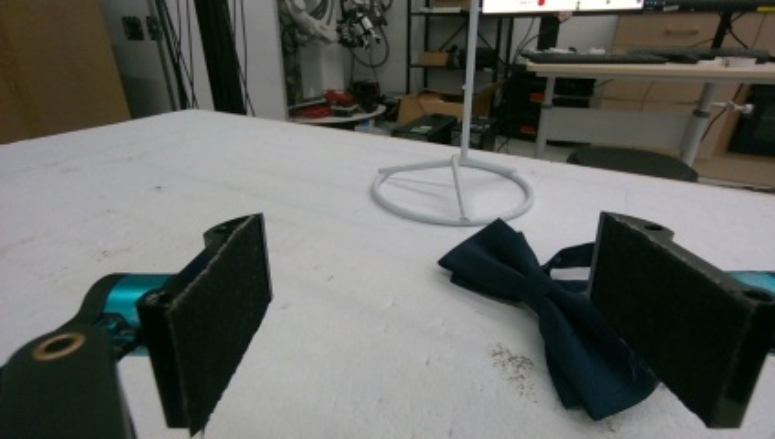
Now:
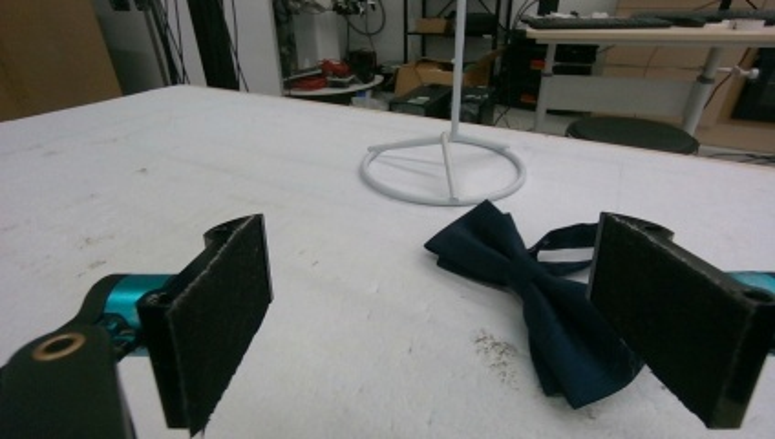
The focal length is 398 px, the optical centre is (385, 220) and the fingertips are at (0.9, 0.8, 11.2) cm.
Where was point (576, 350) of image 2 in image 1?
[594, 363]
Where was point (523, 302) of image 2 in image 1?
[539, 317]
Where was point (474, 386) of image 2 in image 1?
[493, 399]
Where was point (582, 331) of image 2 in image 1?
[599, 345]
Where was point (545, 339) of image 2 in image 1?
[563, 352]
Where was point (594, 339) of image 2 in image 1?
[612, 352]
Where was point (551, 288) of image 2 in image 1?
[566, 302]
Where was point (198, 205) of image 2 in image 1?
[212, 221]
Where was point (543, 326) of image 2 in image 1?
[560, 340]
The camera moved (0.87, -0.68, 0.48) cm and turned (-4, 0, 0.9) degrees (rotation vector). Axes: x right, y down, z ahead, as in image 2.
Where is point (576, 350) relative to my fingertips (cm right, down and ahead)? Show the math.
Match in image 1: (594, 363)
Lens distortion: small
Without the rotation = (594, 363) rotated by (4, 0, -0.9) degrees = (591, 329)
Shift in y = 329 - 350 = -21 px
Pixels from centre = 329 - 220 = 109 px
Depth = (focal length × move down - pixels from centre × move ahead) / shift = (398 × (-0.68) - 109 × 0.48) / (-21) = (-270.64 - 52.32) / (-21) = -322.96 / (-21) = 15.4 cm
Right of the camera = (x - centre x) × depth / focal length = (576 - 385) × 15.4 / 398 = 7.4 cm
Down from the camera = (y - centre y) × depth / focal length = (350 - 220) × 15.4 / 398 = 5.0 cm
From the fingertips = (right, down, depth) - fingertips = (7.4, 5.0, 15.4) - (0.9, 0.8, 11.2) = (6.5, 4.2, 4.2) cm
Between the fingers? no
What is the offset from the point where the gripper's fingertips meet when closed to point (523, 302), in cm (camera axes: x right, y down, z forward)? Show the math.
Match in image 1: (539, 317)
Lens distortion: small
Without the rotation = (539, 317) rotated by (4, 0, -0.9) degrees = (538, 286)
Shift in y = 286 - 302 = -16 px
Pixels from centre = 286 - 220 = 66 px
Depth = (focal length × move down - pixels from centre × move ahead) / shift = (398 × (-0.68) - 66 × 0.48) / (-16) = (-270.64 - 31.68) / (-16) = -302.32 / (-16) = 18.9 cm
Right of the camera = (x - centre x) × depth / focal length = (523 - 385) × 18.9 / 398 = 6.6 cm
Down from the camera = (y - centre y) × depth / focal length = (302 - 220) × 18.9 / 398 = 3.9 cm
From the fingertips = (right, down, depth) - fingertips = (6.6, 3.9, 18.9) - (0.9, 0.8, 11.2) = (5.7, 3.1, 7.7) cm
Between the fingers? no
